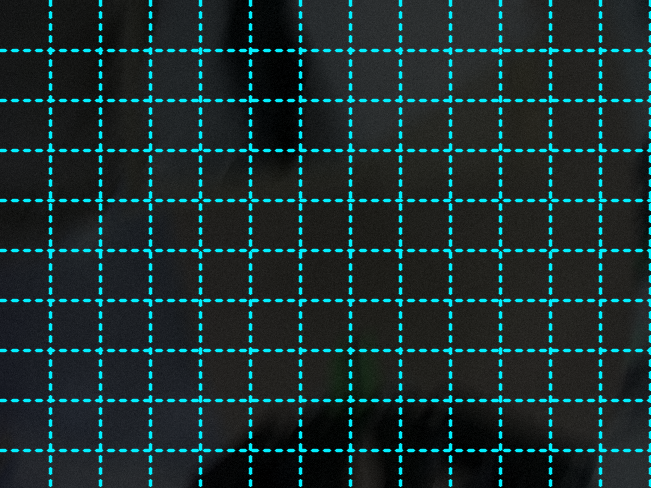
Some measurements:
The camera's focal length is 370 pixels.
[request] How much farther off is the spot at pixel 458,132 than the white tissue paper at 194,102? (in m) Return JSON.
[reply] {"result_m": 0.072}
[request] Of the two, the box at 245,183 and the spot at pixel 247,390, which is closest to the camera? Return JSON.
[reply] {"result": "box at 245,183"}
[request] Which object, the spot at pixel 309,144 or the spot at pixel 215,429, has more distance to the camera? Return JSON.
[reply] {"result": "spot at pixel 215,429"}
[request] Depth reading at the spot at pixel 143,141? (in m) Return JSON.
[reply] {"result_m": 0.316}
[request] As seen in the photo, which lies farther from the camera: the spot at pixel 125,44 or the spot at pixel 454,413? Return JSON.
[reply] {"result": "spot at pixel 125,44"}
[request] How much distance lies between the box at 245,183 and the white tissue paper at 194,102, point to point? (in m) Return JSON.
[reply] {"result_m": 0.102}
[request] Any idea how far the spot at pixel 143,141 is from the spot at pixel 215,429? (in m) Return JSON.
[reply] {"result_m": 1.616}
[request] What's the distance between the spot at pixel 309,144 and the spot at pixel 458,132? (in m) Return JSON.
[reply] {"result_m": 0.167}
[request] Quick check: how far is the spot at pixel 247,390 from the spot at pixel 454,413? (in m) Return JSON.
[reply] {"result_m": 0.400}
